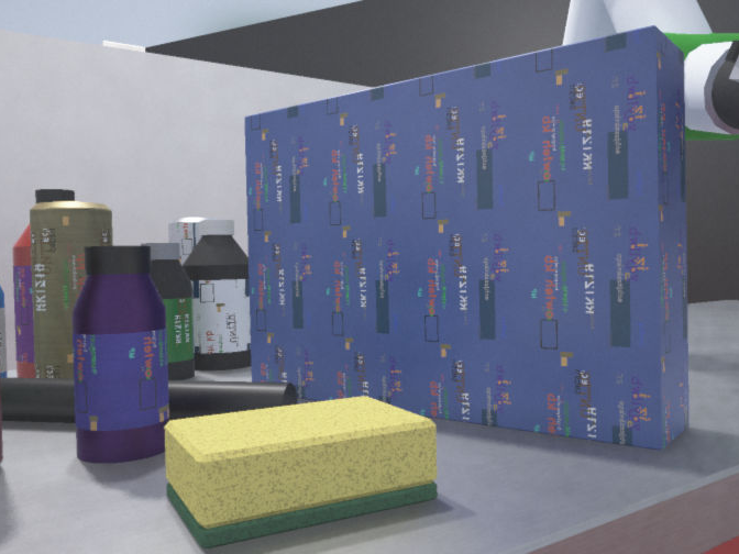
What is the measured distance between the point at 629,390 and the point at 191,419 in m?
0.20

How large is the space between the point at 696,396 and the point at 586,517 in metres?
0.23

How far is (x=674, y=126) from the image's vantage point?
326 mm

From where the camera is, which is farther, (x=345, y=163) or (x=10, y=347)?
(x=10, y=347)

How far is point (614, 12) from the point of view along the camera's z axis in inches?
19.34

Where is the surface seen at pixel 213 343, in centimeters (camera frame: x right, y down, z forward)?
(-13.1, 5.6, 56.7)

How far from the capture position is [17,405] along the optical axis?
14.89 inches

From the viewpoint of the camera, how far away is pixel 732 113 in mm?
375

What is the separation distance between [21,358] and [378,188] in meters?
0.34

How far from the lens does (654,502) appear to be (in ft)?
0.81

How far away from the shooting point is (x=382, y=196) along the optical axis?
15.56 inches

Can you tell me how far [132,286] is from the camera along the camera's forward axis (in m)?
0.31

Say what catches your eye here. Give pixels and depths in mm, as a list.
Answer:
- sponge (296, 467): 223 mm
- box (484, 243): 356 mm
- bottle (220, 298): 568 mm

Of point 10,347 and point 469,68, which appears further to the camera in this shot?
point 10,347

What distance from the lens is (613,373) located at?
0.32m

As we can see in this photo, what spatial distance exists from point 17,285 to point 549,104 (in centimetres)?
43.6

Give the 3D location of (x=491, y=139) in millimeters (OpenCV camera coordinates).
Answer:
(63, -72, 351)

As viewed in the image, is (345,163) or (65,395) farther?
(345,163)
